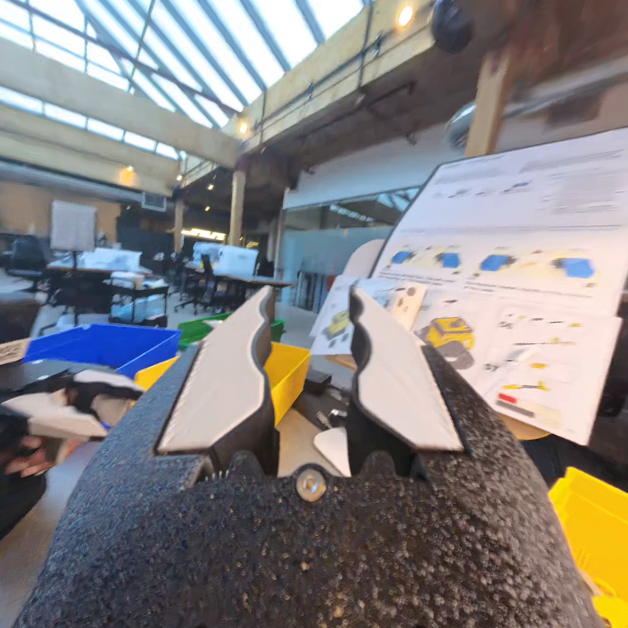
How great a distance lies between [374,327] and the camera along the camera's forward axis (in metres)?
0.102

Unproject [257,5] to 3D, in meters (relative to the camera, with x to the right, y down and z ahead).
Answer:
(-0.731, -3.992, 3.412)

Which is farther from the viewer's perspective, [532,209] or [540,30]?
[540,30]

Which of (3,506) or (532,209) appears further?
(532,209)

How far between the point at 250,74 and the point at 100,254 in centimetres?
416.2

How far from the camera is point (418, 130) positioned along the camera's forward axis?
384.1 cm

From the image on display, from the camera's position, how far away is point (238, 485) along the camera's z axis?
0.051 metres

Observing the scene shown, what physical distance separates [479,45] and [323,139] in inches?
109.36

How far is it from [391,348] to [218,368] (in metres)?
0.058

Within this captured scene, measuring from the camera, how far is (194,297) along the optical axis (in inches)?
172.83

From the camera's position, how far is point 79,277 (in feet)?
7.613

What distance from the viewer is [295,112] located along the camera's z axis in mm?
4003

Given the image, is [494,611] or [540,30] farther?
[540,30]

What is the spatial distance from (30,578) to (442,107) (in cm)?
467.1

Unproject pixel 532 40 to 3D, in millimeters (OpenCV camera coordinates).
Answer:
(1750, -2199, 2115)

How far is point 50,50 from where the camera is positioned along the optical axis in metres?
4.681

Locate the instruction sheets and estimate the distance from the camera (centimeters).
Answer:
(509, 288), 31.8 centimeters

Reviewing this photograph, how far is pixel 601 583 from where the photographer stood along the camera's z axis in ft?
0.885
